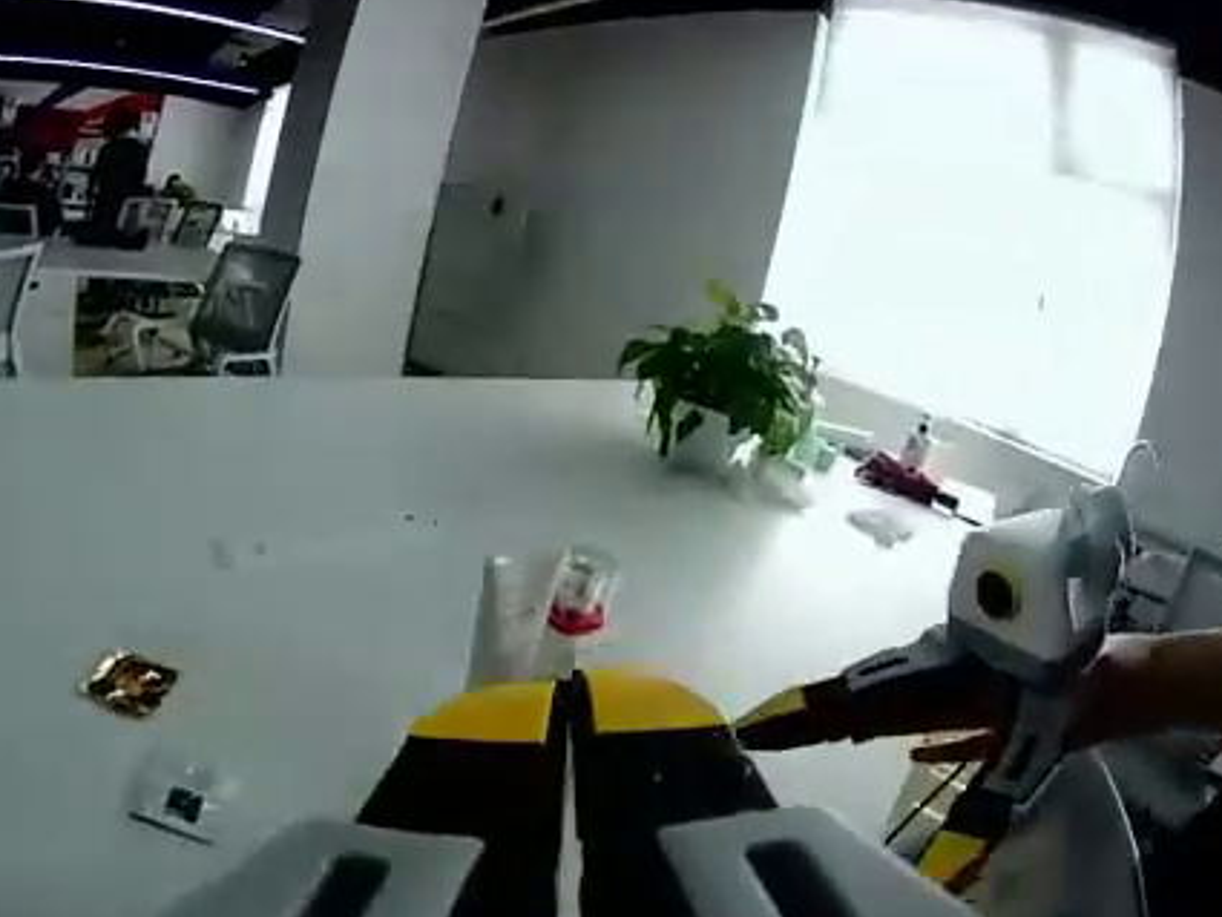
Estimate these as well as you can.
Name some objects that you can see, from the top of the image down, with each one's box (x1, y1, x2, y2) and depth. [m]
mesh office chair: [118, 195, 178, 244], 3.109 m
mesh office chair: [170, 201, 224, 250], 3.334 m
mesh office chair: [129, 241, 299, 374], 2.071 m
green potted plant: [618, 282, 819, 469], 1.062 m
dark red object: [857, 451, 957, 512], 1.358 m
small white packet: [845, 509, 914, 549], 1.037 m
clear plastic bottle: [543, 546, 621, 676], 0.376 m
gold foil packet: [81, 650, 178, 719], 0.336 m
small white packet: [129, 747, 239, 842], 0.267 m

